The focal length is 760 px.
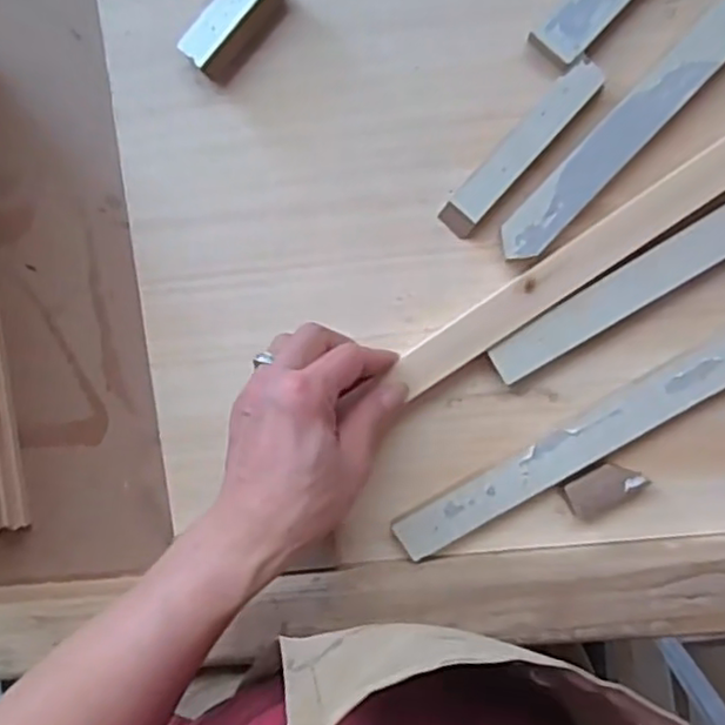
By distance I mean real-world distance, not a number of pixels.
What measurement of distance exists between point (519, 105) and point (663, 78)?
87 mm

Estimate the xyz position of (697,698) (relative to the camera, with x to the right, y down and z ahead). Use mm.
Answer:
(452, 453, 1002)

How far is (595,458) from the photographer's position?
483 millimetres

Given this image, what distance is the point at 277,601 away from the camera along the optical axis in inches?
19.60

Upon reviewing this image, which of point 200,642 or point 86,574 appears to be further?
point 86,574

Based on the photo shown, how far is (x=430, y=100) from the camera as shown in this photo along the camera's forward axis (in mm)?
491

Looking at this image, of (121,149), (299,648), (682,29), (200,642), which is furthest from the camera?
(121,149)

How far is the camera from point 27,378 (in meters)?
0.552

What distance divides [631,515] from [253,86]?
1.245 ft

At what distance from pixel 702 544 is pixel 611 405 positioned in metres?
0.108

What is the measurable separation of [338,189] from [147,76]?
0.147 meters

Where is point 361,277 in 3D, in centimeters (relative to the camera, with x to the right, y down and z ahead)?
(0.0, -5.6, 50.8)

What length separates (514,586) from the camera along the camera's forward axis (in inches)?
18.96

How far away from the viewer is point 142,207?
0.518 metres

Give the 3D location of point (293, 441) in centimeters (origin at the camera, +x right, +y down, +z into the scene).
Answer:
(-3.8, 4.4, 41.7)

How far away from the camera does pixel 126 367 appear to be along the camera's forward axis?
539 millimetres

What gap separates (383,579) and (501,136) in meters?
0.297

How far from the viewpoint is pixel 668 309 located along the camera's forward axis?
480mm

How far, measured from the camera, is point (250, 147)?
508mm

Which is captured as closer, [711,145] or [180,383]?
[711,145]

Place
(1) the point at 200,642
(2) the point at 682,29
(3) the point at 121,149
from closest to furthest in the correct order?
(1) the point at 200,642 → (2) the point at 682,29 → (3) the point at 121,149

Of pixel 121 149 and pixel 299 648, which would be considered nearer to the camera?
pixel 299 648

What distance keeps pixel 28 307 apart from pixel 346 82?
0.890 feet
